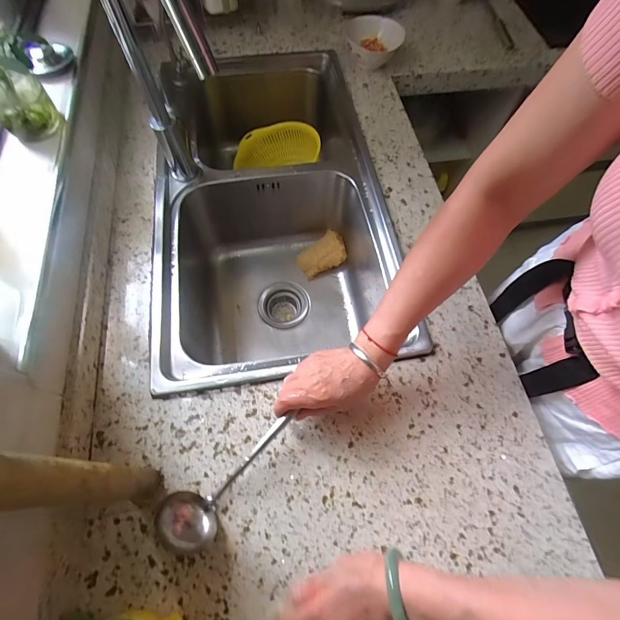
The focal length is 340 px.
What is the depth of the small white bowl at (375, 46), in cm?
76.9
